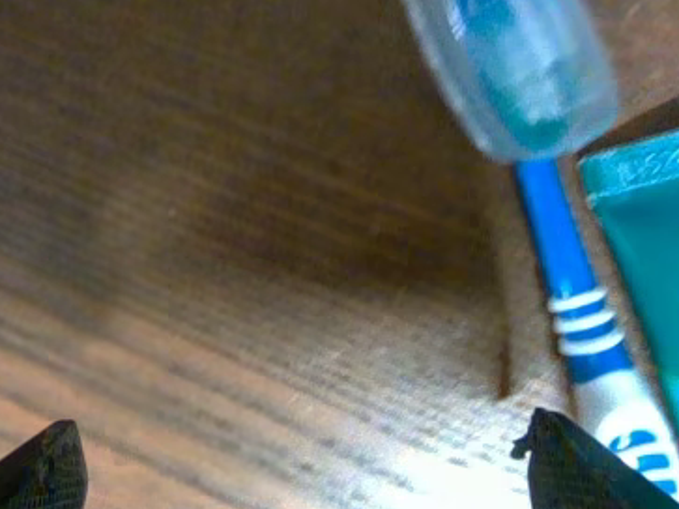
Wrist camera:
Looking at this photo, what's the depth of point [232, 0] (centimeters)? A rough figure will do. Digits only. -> 10
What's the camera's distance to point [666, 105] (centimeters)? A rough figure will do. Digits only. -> 10
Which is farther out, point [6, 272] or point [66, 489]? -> point [6, 272]
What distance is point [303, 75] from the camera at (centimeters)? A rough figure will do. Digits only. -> 10
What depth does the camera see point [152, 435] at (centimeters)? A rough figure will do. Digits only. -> 12
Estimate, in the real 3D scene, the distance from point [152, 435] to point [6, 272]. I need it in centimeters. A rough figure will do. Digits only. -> 4
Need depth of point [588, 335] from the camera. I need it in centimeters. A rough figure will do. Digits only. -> 10
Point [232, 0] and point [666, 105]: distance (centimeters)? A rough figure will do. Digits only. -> 7
